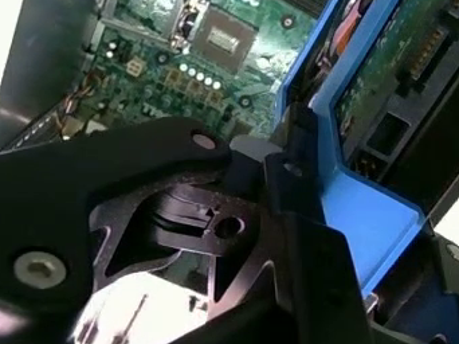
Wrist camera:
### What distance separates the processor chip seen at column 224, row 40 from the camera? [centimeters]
41.8 cm

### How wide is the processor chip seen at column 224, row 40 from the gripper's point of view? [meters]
0.040 m

